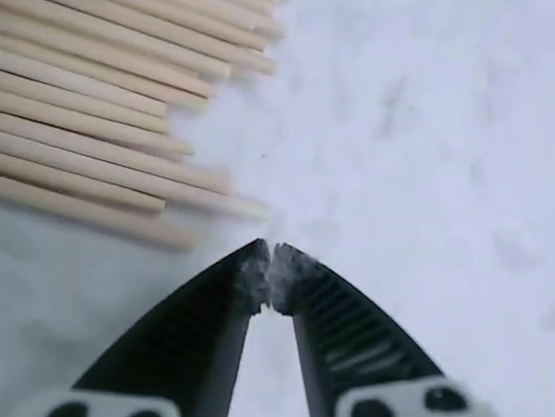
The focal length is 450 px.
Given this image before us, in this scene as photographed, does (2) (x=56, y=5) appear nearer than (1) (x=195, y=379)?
No

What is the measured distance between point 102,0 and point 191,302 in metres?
0.10

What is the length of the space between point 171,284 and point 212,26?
88 mm

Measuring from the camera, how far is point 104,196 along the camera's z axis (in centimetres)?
14.4

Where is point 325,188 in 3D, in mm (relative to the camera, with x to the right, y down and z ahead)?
(17, -7, 164)

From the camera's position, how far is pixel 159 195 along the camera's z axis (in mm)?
149

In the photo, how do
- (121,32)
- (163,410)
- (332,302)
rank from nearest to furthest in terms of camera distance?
(163,410), (332,302), (121,32)

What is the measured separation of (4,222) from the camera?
139mm

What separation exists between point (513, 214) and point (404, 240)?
50 millimetres

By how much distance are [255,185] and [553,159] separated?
0.13m

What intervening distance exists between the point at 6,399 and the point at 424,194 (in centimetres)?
15.0

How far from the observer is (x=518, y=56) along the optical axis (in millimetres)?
193

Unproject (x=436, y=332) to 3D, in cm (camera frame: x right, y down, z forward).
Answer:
(5.8, 4.5, 16.5)

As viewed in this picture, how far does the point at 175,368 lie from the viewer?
0.09 metres

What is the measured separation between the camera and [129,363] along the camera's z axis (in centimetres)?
9.2

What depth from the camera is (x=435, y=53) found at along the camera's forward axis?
0.18m

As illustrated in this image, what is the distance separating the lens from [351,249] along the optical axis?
0.16 m

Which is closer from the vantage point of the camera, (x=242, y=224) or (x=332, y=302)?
(x=332, y=302)

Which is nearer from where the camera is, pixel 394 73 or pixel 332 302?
pixel 332 302

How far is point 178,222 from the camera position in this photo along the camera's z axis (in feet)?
0.49

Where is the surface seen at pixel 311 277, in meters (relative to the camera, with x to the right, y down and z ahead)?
(0.009, 0.018, 0.118)

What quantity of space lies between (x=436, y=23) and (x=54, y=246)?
16.5 centimetres

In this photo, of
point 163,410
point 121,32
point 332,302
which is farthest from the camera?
point 121,32
